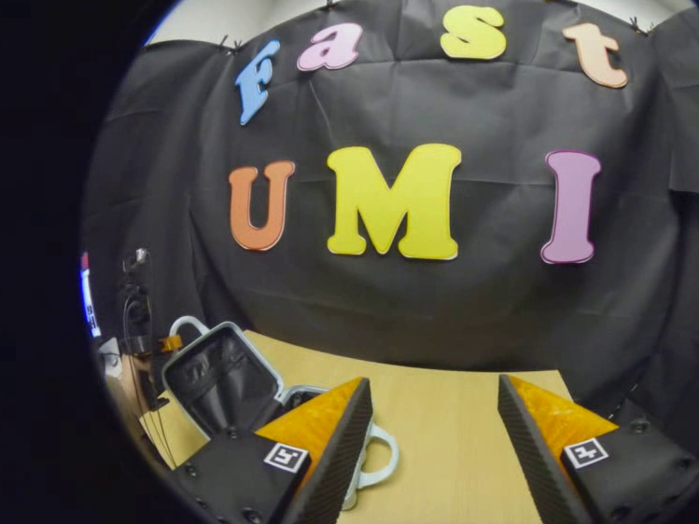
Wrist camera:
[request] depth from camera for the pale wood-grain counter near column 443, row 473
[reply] 449 millimetres
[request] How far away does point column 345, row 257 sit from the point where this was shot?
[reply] 842 millimetres
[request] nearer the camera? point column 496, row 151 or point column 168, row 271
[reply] point column 496, row 151
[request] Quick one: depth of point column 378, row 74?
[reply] 697 millimetres
